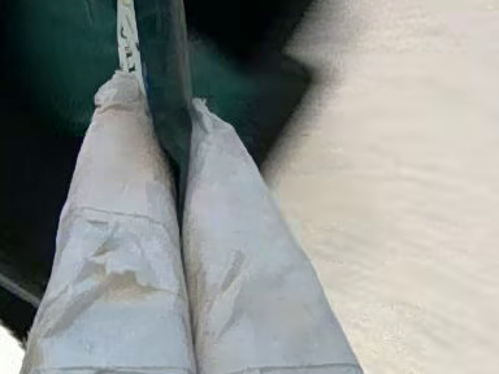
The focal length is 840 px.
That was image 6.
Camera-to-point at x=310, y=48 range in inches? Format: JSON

{"estimate_in": 13.3}

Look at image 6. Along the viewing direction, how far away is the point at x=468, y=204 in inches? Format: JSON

{"estimate_in": 13.4}

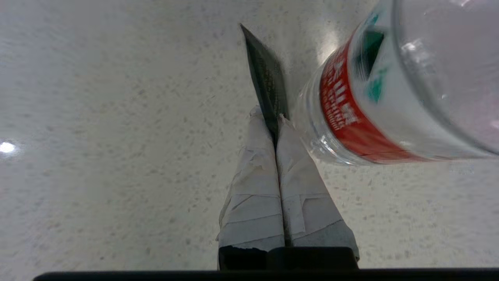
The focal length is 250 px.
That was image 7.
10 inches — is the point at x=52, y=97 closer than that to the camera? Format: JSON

{"estimate": true}

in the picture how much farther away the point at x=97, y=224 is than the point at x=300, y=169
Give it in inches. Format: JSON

{"estimate_in": 3.0}

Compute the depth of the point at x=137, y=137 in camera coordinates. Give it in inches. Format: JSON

{"estimate_in": 6.9}

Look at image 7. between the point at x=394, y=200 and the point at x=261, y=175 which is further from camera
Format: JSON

{"estimate": "point at x=394, y=200"}

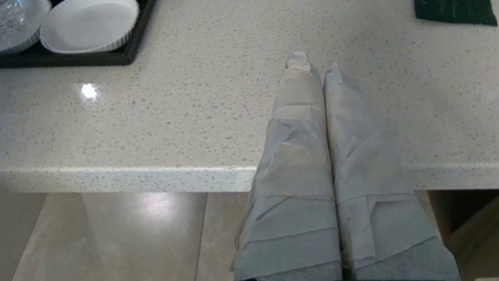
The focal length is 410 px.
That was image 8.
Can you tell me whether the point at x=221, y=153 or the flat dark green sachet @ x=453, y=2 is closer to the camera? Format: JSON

{"estimate": "point at x=221, y=153"}

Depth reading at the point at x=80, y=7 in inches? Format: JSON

{"estimate_in": 18.2}

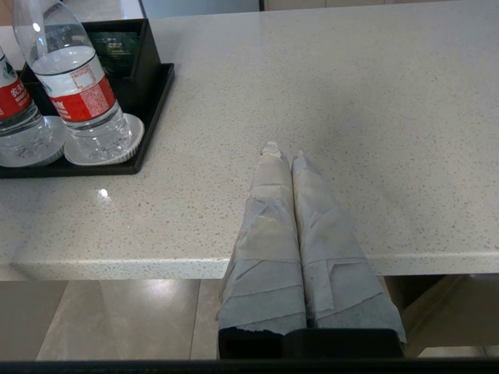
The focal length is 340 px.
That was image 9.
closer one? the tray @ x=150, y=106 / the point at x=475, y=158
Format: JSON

{"estimate": "point at x=475, y=158"}

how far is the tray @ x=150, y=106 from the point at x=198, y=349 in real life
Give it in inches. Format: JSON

{"estimate_in": 32.4}

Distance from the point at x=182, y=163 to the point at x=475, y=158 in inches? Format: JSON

{"estimate_in": 14.1}

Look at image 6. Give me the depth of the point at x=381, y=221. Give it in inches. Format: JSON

{"estimate_in": 13.0}

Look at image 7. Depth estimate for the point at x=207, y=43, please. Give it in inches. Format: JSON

{"estimate_in": 7.1}

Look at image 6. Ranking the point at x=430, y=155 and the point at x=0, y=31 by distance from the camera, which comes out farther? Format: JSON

{"estimate": "point at x=430, y=155"}

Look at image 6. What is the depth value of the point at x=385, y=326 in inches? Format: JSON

{"estimate_in": 12.8}

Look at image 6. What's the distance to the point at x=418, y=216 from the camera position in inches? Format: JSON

{"estimate_in": 13.2}

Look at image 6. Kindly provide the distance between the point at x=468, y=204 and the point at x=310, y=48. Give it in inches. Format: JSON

{"estimate_in": 3.4}

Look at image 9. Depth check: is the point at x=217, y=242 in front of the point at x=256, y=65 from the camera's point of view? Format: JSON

{"estimate": true}

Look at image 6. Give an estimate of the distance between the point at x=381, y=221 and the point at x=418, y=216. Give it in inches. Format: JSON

{"estimate_in": 0.6}

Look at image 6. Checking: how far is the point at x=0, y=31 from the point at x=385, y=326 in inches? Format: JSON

{"estimate_in": 7.0}

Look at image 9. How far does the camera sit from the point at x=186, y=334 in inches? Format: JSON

{"estimate_in": 41.9}

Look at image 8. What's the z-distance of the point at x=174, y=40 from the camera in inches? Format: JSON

{"estimate_in": 17.1}

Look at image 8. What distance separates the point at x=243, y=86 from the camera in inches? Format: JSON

{"estimate_in": 15.4}

